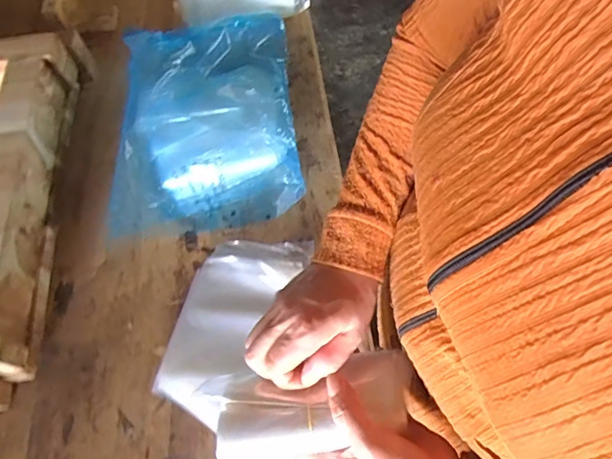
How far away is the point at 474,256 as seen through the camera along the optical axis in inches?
8.61

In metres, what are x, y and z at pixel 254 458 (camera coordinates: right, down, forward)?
(-0.038, 0.168, 0.358)

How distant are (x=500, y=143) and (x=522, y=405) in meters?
0.12

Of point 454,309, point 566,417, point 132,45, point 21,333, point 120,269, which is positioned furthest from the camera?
point 132,45

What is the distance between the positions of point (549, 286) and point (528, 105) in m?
0.08

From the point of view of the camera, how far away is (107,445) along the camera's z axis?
476 millimetres

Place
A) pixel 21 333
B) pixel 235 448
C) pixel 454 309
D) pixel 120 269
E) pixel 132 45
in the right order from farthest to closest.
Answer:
pixel 132 45, pixel 120 269, pixel 21 333, pixel 235 448, pixel 454 309

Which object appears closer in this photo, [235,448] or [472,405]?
[472,405]

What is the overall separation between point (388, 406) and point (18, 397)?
0.38 meters

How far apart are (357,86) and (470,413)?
1553 millimetres

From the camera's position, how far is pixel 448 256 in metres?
0.23

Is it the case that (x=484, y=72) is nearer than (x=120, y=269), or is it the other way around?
(x=484, y=72)

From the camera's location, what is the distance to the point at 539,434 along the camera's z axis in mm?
189

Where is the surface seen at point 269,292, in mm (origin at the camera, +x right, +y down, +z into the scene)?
(-39, 68, 518)

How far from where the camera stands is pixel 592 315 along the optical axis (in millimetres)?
169

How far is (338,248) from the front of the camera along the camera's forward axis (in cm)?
37.8

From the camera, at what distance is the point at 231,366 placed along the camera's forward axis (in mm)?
486

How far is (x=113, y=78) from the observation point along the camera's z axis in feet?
2.26

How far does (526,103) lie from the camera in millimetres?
210

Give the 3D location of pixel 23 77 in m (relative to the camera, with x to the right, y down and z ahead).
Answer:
(-0.337, -0.182, 0.558)

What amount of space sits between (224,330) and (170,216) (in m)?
0.16

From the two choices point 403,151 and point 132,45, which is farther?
point 132,45

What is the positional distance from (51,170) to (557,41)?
0.56 metres
